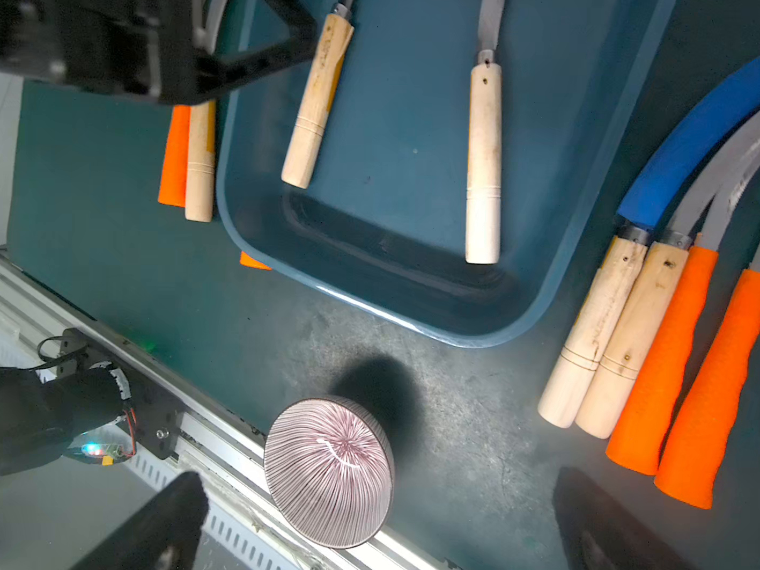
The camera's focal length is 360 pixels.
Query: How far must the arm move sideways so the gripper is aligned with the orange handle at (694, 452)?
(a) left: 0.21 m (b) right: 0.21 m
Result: b
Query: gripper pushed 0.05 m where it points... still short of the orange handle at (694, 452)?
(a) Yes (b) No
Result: a
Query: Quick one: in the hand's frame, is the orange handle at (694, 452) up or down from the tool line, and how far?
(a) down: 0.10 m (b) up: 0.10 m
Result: a
